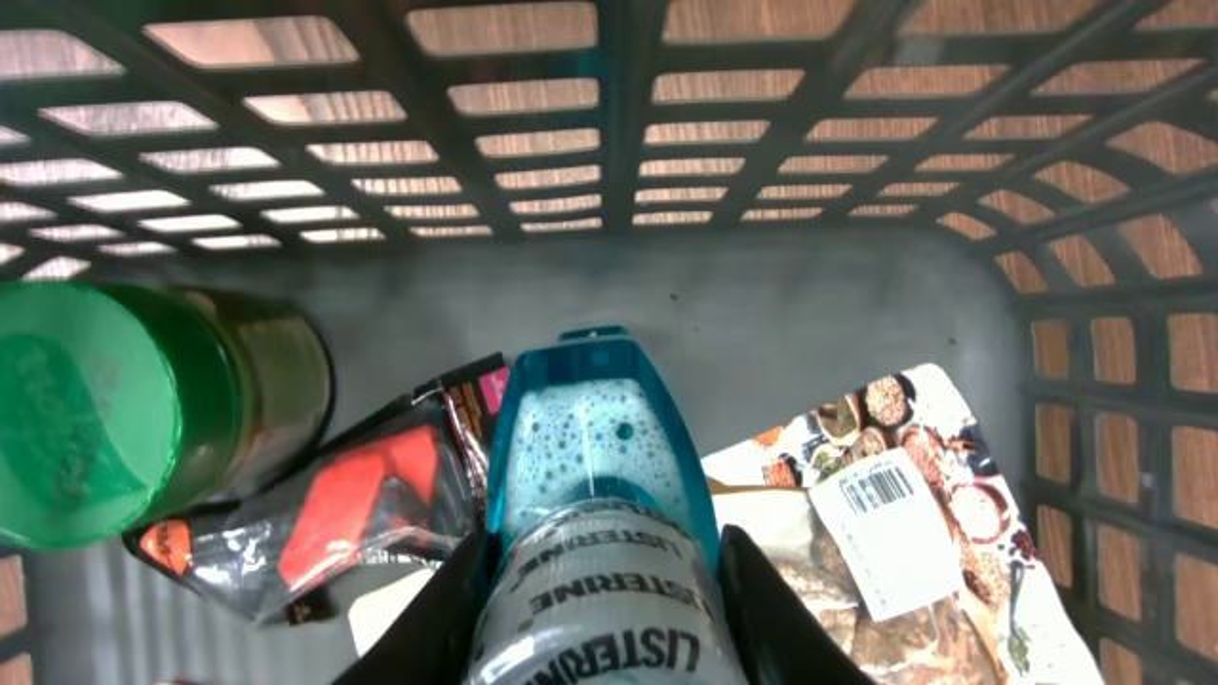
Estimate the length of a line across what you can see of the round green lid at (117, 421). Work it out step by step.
Physical span ≈ 5.7 cm
Opposite edges: (117, 299), (117, 531)
Span in the image = 531 - 299 = 232 px
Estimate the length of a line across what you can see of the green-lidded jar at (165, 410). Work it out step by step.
Physical span ≈ 5.9 cm
Opposite edges: (165, 290), (165, 514)
Span in the image = 514 - 290 = 224 px
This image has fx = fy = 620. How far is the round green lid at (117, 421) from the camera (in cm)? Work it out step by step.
Distance from the camera = focal length × physical span / span in the image = 620 × 5.7 / 232 = 15.2 cm
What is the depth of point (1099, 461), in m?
0.186
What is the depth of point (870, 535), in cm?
20.6
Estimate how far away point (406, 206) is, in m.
0.175
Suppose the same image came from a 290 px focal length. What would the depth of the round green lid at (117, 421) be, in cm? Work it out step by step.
Distance from the camera = focal length × physical span / span in the image = 290 × 5.7 / 232 = 7.1 cm
